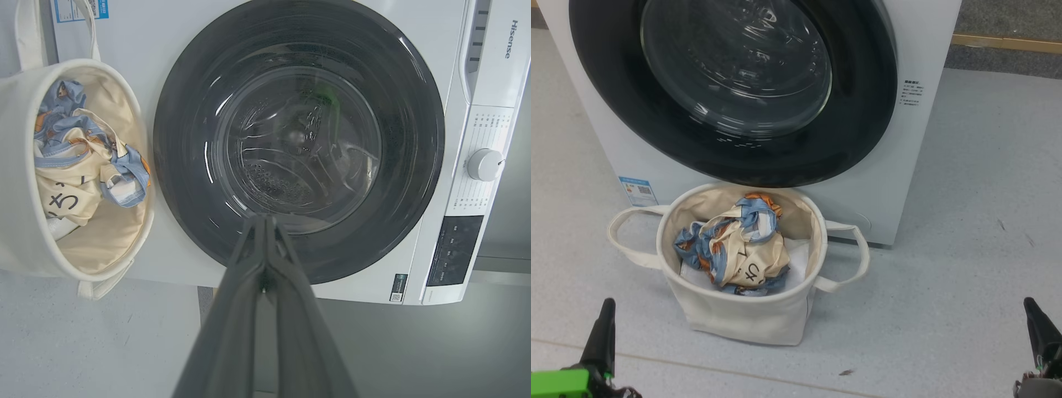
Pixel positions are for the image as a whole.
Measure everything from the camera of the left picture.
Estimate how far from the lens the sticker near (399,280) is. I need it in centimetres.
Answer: 53.4
